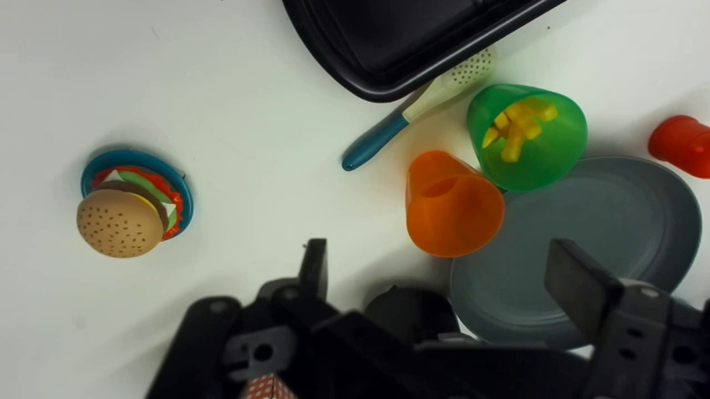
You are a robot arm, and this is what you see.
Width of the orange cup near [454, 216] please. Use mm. 78 mm.
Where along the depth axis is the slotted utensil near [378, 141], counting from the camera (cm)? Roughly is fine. 36 cm.
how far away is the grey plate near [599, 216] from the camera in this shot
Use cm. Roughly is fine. 43 cm.
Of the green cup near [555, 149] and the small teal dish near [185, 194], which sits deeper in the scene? The small teal dish.
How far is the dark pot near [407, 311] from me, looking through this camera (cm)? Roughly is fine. 42 cm.
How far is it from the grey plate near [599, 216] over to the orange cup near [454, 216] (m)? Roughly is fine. 0.17 m.
